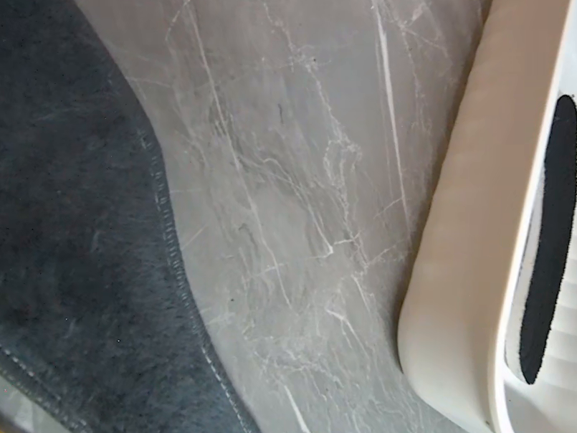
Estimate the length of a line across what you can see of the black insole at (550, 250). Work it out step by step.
Real size ≈ 23.6 cm
Edge pixels: (532, 382), (571, 98)
Size in pixels = sqrt((571 - 532)^2 + (382 - 98)^2) = 287 px
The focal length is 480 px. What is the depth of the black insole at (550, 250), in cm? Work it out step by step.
Distance = focal length * real size / size in pixels = 480 * 23.6 / 287 = 39.5 cm
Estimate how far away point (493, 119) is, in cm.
28.1
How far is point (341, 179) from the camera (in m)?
0.250
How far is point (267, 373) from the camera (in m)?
0.220
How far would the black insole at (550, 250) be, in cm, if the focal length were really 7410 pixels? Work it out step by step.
Distance = focal length * real size / size in pixels = 7410 * 23.6 / 287 = 609.3 cm
